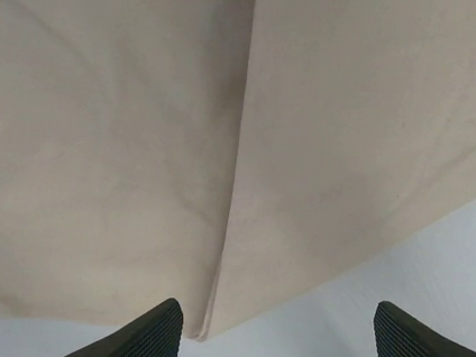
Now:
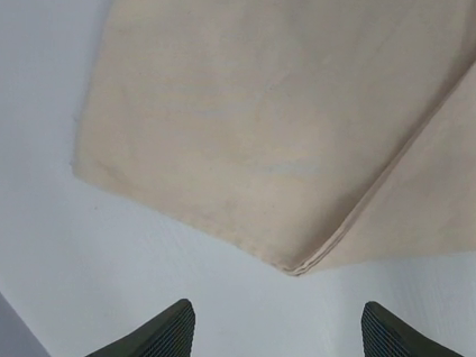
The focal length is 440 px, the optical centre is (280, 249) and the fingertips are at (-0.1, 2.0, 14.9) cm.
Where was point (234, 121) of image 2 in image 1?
[87, 234]
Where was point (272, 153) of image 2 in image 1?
[130, 249]
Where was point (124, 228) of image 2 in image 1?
[37, 340]
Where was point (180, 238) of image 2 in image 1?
[88, 335]
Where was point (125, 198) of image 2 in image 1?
[27, 318]
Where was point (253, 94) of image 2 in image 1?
[93, 210]
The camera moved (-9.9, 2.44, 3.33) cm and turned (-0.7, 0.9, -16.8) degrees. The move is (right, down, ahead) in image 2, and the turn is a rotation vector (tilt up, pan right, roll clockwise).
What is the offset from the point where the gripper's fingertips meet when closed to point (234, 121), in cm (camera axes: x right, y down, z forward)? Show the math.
Same point in image 1: (87, 234)
Lens distortion: small
With the camera's turn undone = (87, 234) rotated by (0.7, -0.9, 16.8) degrees = (92, 172)
Parallax in x = 92 - 234 = -142 px
Pixels from centre = 92 - 280 = -188 px
Depth = (focal length × move right - pixels from centre × move ahead) / parallax = (440 × (-9.9) - (-188) × 3.33) / (-142) = (-4356 - (-626.04)) / (-142) = -3729.96 / (-142) = 26.3 cm
Right of the camera = (x - centre x) × depth / focal length = (234 - 280) × 26.3 / 440 = -2.7 cm
Down from the camera = (y - centre y) × depth / focal length = (121 - 249) × 26.3 / 440 = -7.7 cm
Offset = (right, down, depth) - fingertips = (-2.7, -7.7, 26.3) - (-0.1, 2.0, 14.9) = (-2.6, -9.7, 11.4) cm
Would closing now pinch that exact spot? no
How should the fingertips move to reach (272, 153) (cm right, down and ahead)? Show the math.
Same point in image 1: (130, 249)
Lens distortion: small
With the camera's turn undone = (130, 249) rotated by (0.7, -0.9, 16.8) degrees = (129, 199)
Parallax in x = 129 - 272 = -143 px
Pixels from centre = 129 - 280 = -151 px
Depth = (focal length × move right - pixels from centre × move ahead) / parallax = (440 × (-9.9) - (-151) × 3.33) / (-143) = (-4356 - (-502.83)) / (-143) = -3853.17 / (-143) = 26.9 cm
Right of the camera = (x - centre x) × depth / focal length = (272 - 280) × 26.9 / 440 = -0.5 cm
Down from the camera = (y - centre y) × depth / focal length = (153 - 249) × 26.9 / 440 = -5.9 cm
Offset = (right, down, depth) - fingertips = (-0.5, -5.9, 26.9) - (-0.1, 2.0, 14.9) = (-0.4, -7.9, 12.0) cm
Would closing now pinch that exact spot? no
